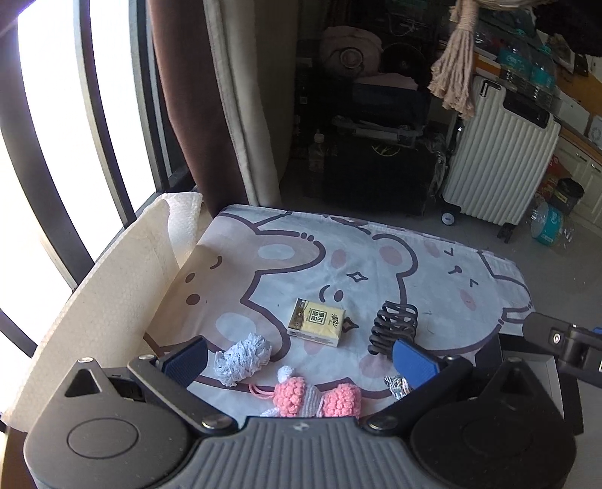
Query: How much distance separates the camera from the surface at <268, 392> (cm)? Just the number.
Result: 34.3
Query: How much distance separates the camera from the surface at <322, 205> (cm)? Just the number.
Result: 87.5
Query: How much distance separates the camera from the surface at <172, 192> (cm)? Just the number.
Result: 56.2
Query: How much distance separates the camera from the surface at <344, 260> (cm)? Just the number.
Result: 50.8
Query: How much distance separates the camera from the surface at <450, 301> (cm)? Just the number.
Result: 45.9
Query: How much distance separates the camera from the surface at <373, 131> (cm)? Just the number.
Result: 73.2
